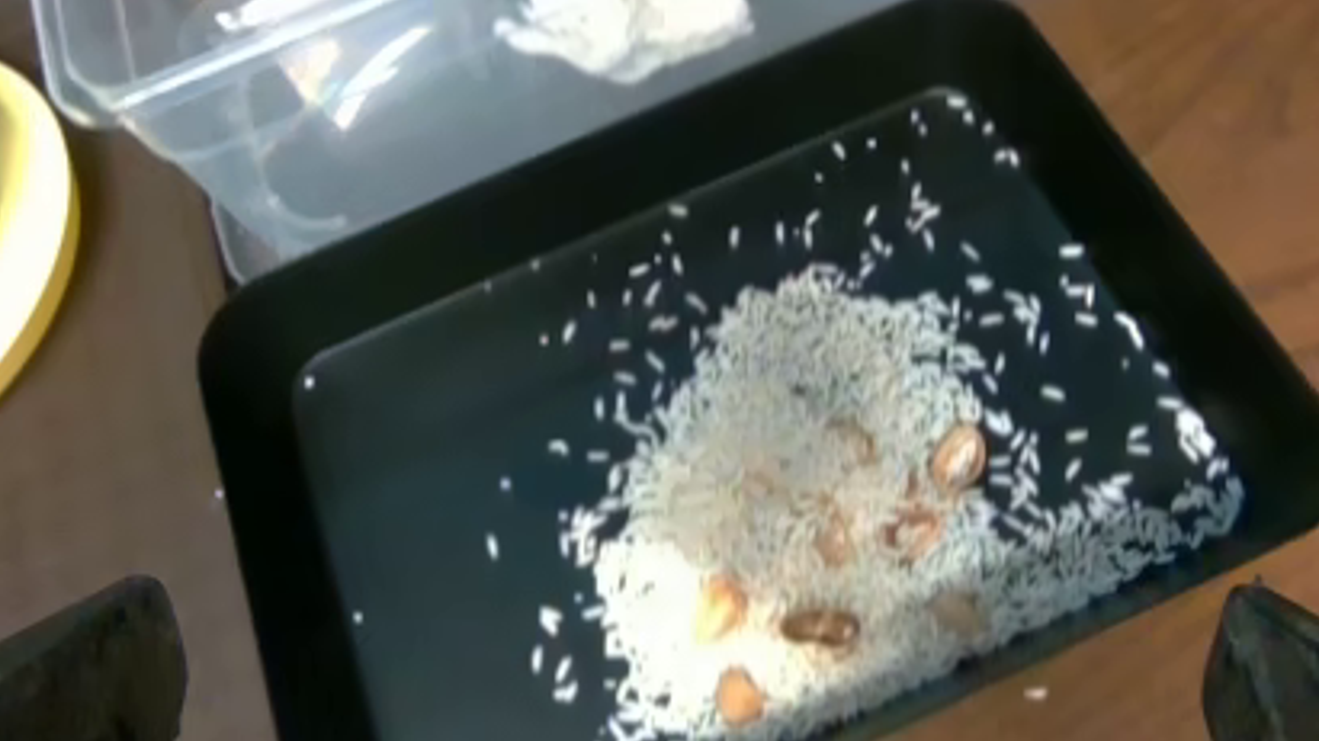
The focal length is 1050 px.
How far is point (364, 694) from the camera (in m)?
0.29
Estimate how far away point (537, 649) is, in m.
0.29
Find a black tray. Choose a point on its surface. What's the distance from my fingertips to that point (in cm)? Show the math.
Where the fingertips would meet: pixel (677, 675), depth ≈ 9.5 cm
Black tray: pixel (393, 376), depth ≈ 32.9 cm
Forward = object depth - fingertip depth = 32.9 - 9.5 = 23.4 cm
Right of the fingertips ≈ -9.0 cm
Down from the fingertips ≈ -0.8 cm
Distance = √(forward² + right² + down²) = √(23.4² + (-9.0)² + (-0.8)²) = 25.1 cm
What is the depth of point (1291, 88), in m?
0.34
